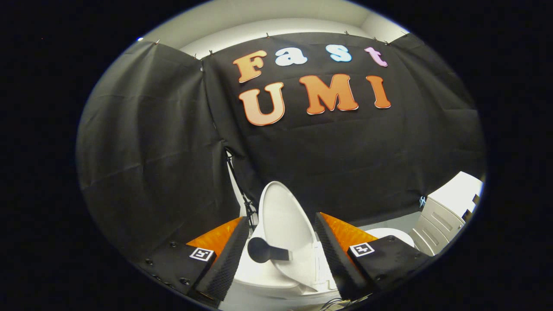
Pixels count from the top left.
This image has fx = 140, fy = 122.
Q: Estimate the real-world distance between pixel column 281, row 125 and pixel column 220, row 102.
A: around 556mm
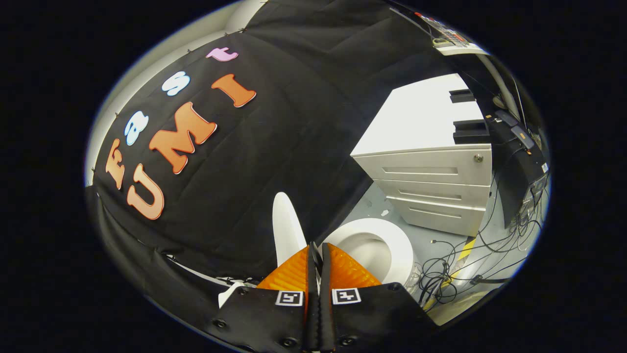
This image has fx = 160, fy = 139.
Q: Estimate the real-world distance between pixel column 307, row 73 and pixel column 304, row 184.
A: around 1066mm
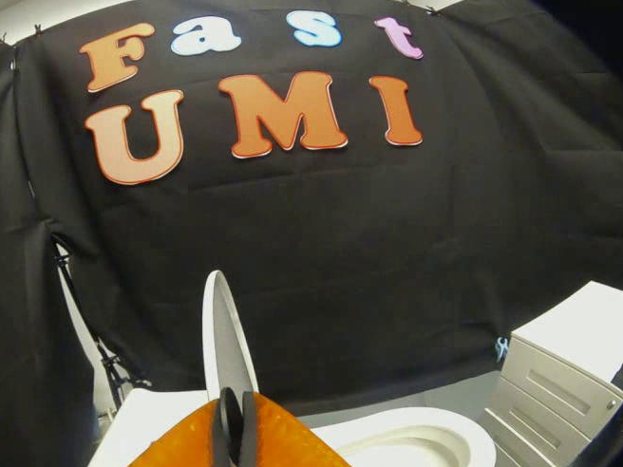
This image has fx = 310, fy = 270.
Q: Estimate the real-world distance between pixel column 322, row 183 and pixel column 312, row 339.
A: around 707mm
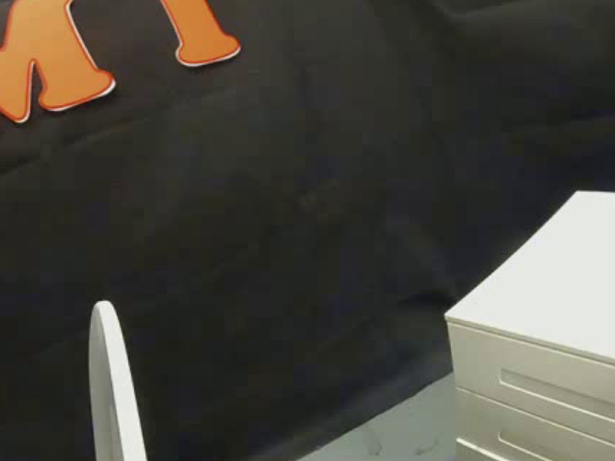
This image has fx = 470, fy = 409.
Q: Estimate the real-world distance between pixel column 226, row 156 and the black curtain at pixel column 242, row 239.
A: around 243mm
